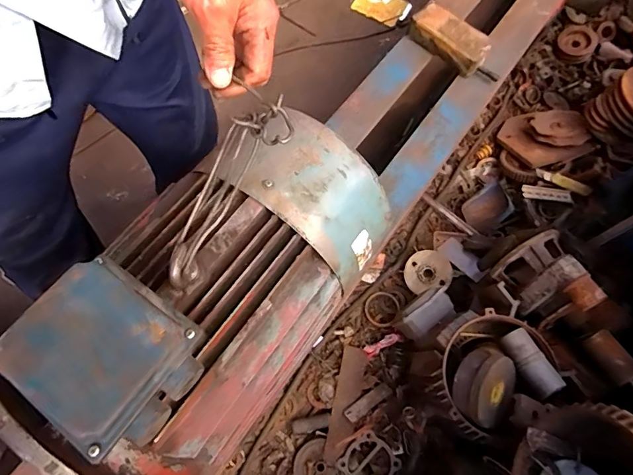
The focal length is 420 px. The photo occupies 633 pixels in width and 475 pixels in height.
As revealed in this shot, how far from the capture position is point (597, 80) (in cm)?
125.5

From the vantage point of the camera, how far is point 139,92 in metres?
0.56

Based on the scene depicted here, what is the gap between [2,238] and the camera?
619 millimetres

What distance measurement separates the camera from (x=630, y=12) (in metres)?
1.32

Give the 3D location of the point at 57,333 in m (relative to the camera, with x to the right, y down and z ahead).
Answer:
(-0.196, 0.073, 0.318)

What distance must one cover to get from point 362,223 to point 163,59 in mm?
345

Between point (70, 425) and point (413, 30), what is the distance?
2.874 ft

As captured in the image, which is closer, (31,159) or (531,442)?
(31,159)

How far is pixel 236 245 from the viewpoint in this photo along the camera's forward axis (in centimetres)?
43.5

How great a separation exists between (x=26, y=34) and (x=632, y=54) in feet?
5.01

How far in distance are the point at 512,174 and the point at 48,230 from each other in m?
1.05

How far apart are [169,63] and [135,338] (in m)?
0.40

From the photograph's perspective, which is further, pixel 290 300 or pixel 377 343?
pixel 377 343

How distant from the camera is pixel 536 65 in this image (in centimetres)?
134.9

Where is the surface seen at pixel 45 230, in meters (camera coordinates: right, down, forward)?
(-0.426, -0.011, 0.661)

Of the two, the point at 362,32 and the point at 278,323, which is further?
the point at 362,32

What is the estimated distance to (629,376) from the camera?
76.7 centimetres

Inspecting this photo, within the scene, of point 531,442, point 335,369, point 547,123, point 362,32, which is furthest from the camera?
point 362,32

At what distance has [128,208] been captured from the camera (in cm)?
115.3

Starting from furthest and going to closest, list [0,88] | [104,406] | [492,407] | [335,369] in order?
[335,369], [492,407], [0,88], [104,406]

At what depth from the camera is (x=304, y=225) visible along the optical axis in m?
0.45

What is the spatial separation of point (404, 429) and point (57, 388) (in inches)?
30.02

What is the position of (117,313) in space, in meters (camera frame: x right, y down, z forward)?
(-0.157, 0.060, 0.331)
